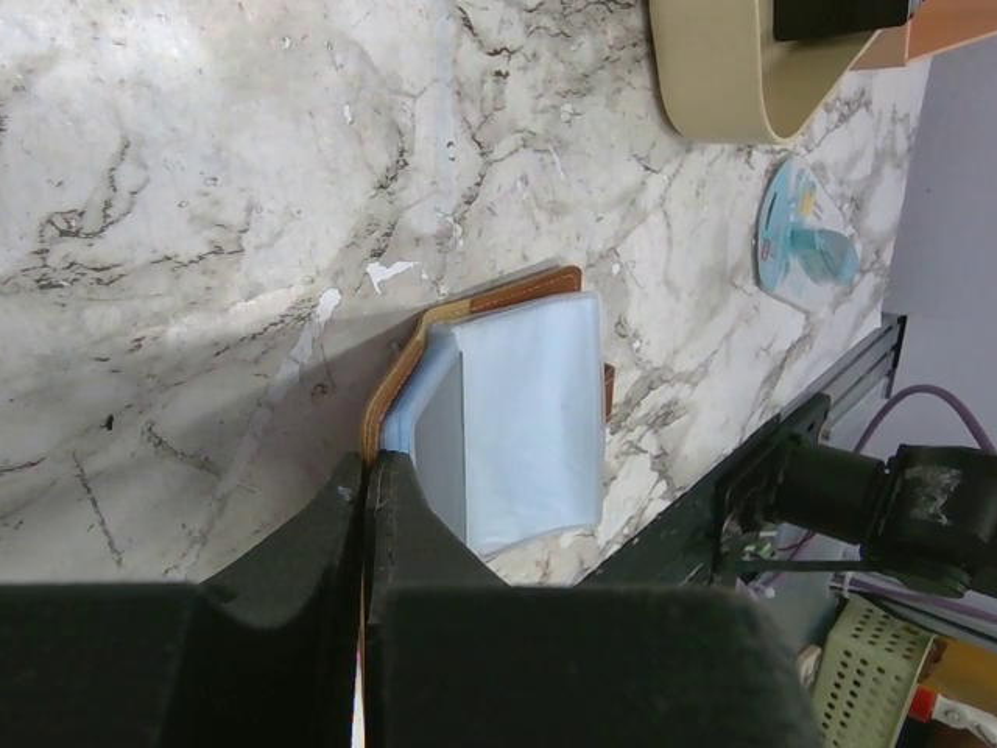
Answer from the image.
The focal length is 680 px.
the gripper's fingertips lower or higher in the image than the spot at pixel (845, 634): higher
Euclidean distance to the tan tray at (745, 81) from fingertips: 20.4 centimeters
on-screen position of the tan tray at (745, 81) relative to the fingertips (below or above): above
